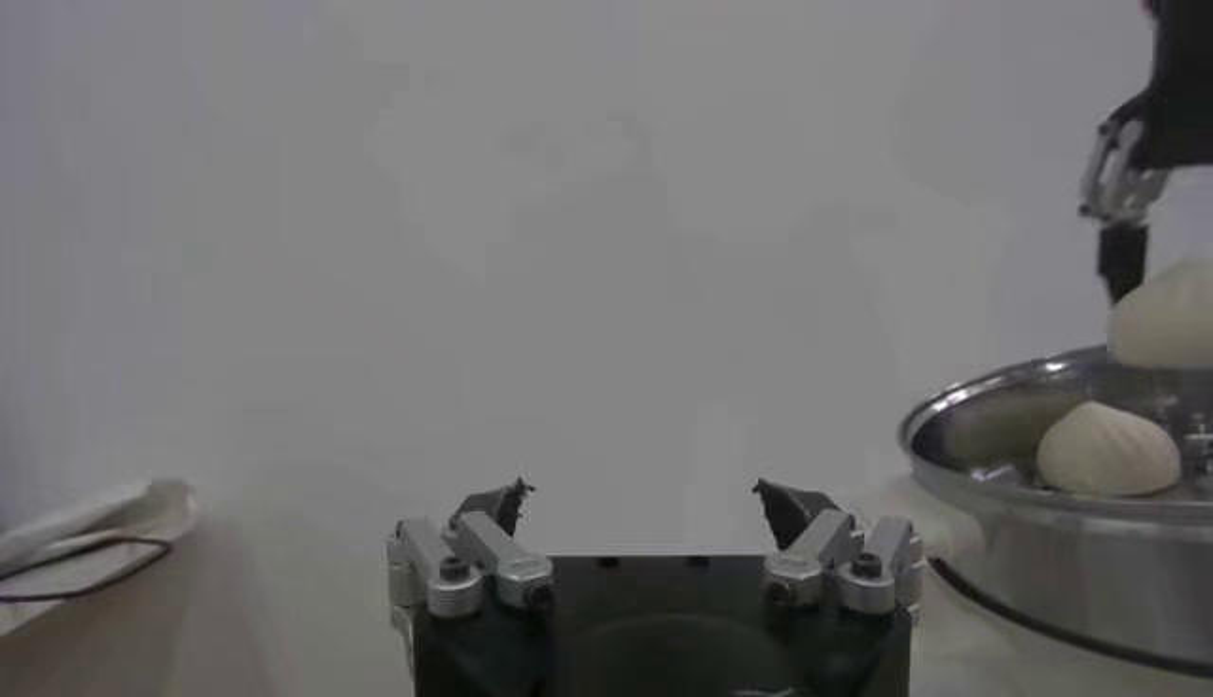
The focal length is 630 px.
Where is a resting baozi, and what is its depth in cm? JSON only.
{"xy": [1109, 449], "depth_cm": 39.6}
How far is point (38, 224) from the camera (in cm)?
61.3
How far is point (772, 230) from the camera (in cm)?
63.0
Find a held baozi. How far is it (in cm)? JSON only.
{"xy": [1166, 311], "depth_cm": 29.5}
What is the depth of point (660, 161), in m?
0.62
